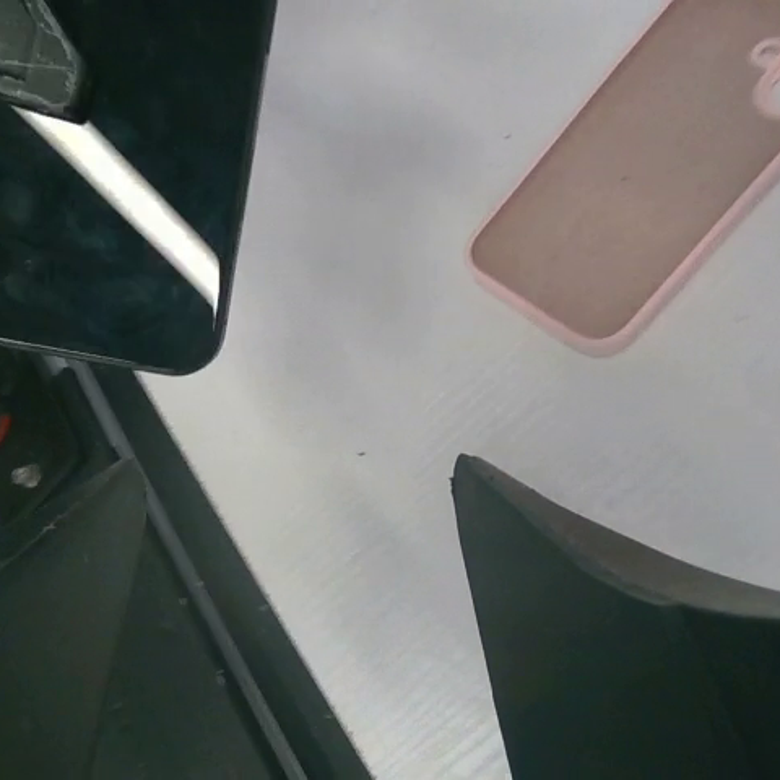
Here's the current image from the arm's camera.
Compute the distance from the fingertips to the phone at pixel column 109, row 181. Report lengths in cm.
Answer:
8.4 centimetres
How far must the arm move sideways so the gripper is aligned with the case at pixel column 654, row 181? Report lengths in cm.
Answer:
13.6 centimetres right
how much further does the gripper need to advance to be level with the case at pixel column 654, row 181
Report lengths in cm.
Answer:
13.8 centimetres
